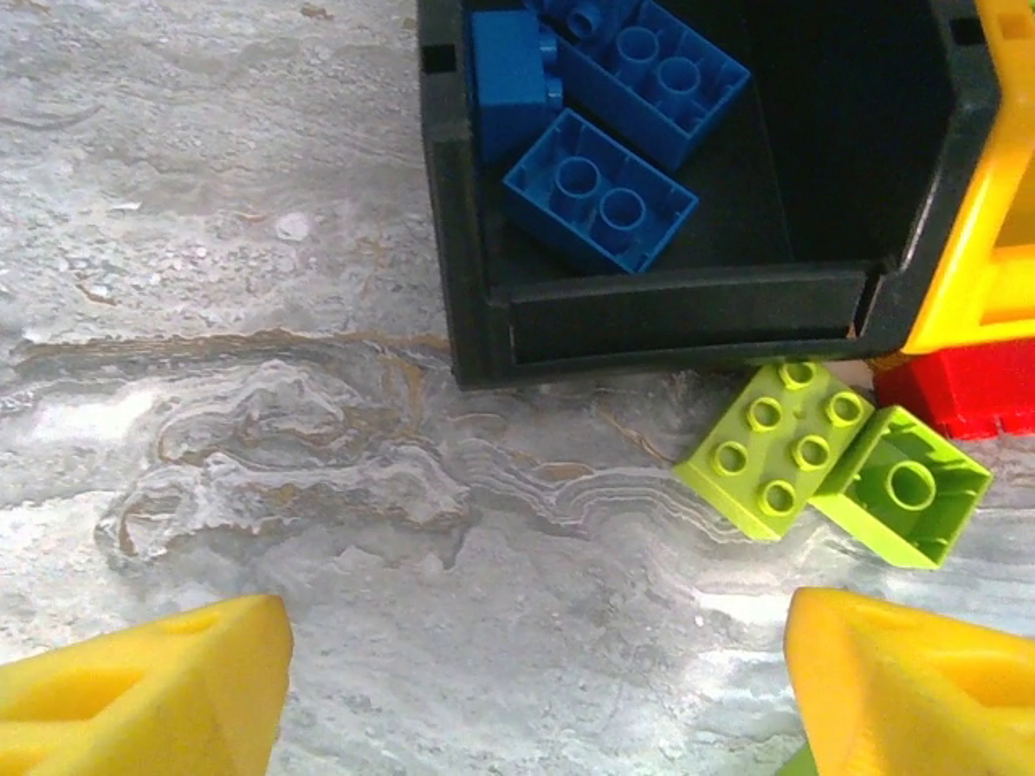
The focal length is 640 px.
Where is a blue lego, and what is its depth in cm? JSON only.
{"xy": [579, 193], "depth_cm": 19.2}
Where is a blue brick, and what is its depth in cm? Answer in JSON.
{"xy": [659, 84], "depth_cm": 19.2}
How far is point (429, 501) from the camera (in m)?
0.185
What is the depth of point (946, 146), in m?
0.137
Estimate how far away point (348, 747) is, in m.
0.169
